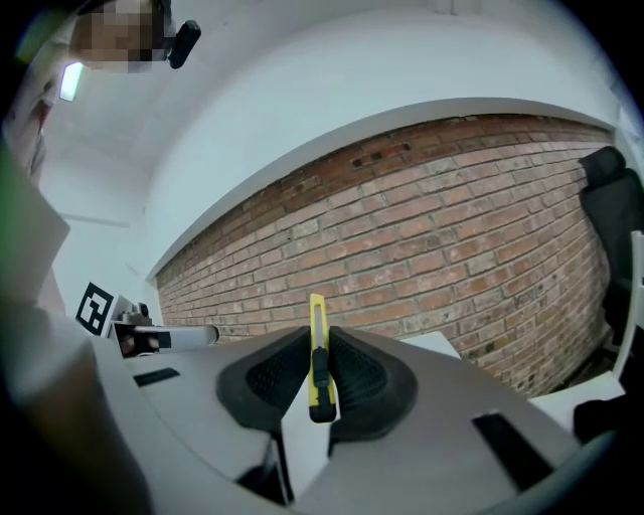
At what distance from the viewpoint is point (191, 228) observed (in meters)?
0.675

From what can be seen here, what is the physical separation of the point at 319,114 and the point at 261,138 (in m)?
0.250

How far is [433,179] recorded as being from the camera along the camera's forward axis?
1.331ft

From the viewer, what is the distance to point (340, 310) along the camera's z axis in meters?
0.492

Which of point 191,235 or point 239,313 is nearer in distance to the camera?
point 239,313

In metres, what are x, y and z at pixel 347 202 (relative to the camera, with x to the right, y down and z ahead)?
(0.083, -0.179, 0.506)

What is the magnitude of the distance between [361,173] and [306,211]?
0.804 feet

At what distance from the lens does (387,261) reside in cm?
44.9

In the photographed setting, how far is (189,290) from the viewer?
86.5 centimetres

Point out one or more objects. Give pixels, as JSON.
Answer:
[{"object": "yellow utility knife", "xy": [318, 355]}]

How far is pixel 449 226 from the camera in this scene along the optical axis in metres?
0.386

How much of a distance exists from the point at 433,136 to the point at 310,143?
45.1 cm

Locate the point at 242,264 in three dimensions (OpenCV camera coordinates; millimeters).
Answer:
(-384, 45, 666)

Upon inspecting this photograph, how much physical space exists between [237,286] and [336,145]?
2.396 ft

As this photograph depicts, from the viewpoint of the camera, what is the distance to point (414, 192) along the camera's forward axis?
1.406 ft

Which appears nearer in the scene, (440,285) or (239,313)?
(440,285)

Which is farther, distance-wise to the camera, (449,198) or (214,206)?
(214,206)

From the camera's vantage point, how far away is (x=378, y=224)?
0.465 meters
